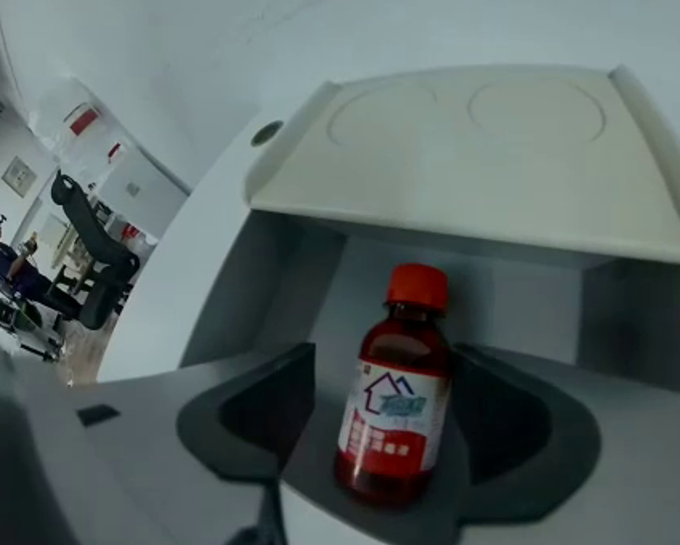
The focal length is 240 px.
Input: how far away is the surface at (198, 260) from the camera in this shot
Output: 25.3 centimetres
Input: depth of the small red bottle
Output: 9.2 centimetres
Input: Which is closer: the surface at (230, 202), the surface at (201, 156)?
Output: the surface at (230, 202)
